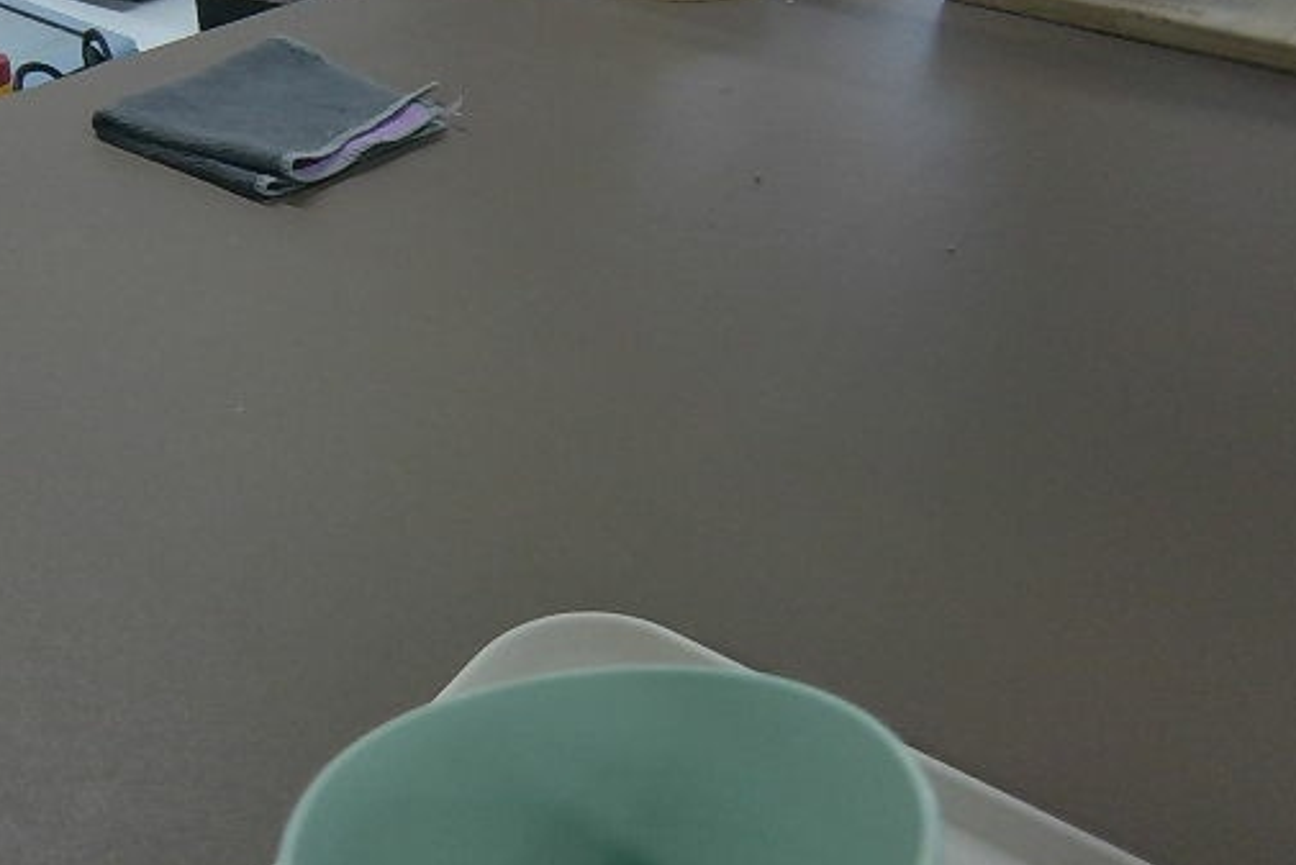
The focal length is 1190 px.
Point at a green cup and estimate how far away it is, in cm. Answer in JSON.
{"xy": [627, 835], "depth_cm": 16.2}
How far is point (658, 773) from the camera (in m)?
0.161
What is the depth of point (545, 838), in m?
0.160
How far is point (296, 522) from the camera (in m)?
0.342
